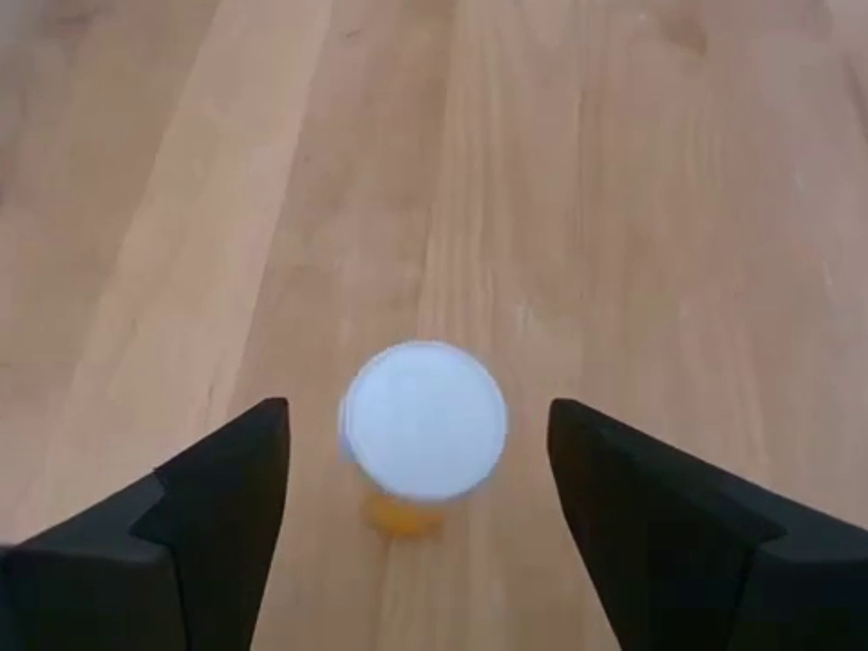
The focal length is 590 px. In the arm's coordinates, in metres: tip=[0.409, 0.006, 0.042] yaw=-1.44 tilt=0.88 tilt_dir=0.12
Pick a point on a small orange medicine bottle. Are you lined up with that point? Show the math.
Small orange medicine bottle: pixel (424, 422)
Going straight down, the gripper lands at: (416, 433)
Gap right in the picture ≈ -0.001 m
Gap up in the picture ≈ -0.006 m
Picture right, in the arm's axes = (cos(yaw), sin(yaw)) = (cos(-1.44), sin(-1.44)) = (0.130, -0.991)
Picture up, in the arm's axes = (-sin(yaw), cos(yaw)) = (0.991, 0.130)
Move = gap right * picture right + gap up * picture up = -0.001 * (0.130, -0.991) + (-0.006) * (0.991, 0.130) = (-0.006, 0.000) m
Goal = tip + move = (0.409, 0.006) + (-0.006, 0.000) = (0.403, 0.006) m
Distance to move = sqrt((-0.006)^2 + 0.000^2) = 0.006 m
Lined up (within 0.02 m)? 0.006 < 0.02, so yes
